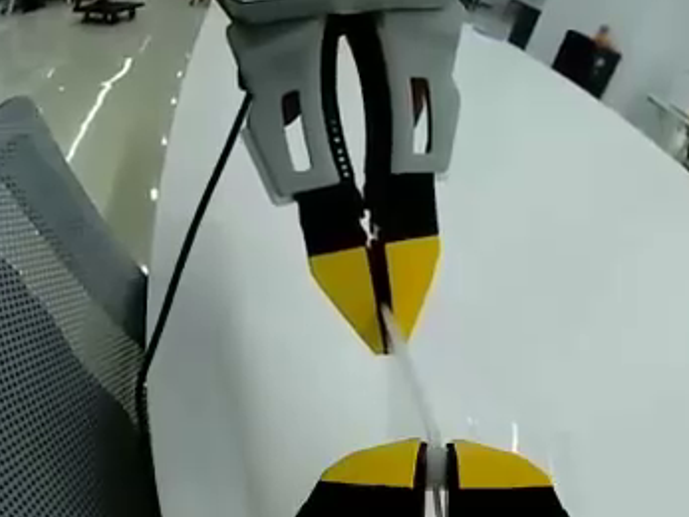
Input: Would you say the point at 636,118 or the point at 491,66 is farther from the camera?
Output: point at 636,118
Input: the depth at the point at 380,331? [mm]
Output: 172
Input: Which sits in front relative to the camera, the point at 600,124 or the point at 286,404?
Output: point at 286,404
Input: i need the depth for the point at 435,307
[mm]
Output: 324
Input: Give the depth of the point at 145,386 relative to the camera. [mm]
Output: 233
